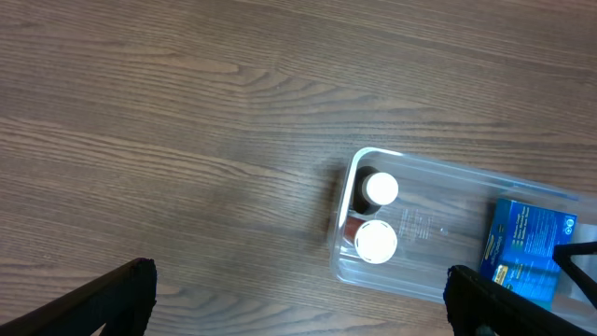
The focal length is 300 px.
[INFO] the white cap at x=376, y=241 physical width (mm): 34
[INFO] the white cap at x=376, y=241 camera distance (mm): 240
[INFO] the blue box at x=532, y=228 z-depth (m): 0.353
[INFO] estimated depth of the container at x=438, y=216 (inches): 15.5
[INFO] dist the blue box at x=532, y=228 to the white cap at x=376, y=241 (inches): 9.5
